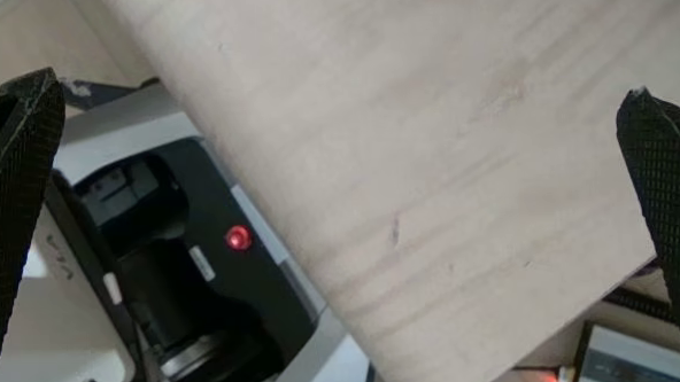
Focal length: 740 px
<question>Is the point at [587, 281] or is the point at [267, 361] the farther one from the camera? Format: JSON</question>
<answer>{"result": "point at [267, 361]"}</answer>
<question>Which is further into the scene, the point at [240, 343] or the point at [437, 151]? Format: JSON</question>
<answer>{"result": "point at [240, 343]"}</answer>
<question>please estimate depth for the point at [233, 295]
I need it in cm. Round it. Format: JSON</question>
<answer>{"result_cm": 91}</answer>
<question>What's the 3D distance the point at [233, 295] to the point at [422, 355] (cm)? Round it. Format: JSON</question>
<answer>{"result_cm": 62}</answer>
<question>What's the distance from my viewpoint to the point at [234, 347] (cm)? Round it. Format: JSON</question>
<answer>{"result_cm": 92}</answer>
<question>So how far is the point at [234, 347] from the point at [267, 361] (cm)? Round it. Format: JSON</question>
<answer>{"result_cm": 4}</answer>
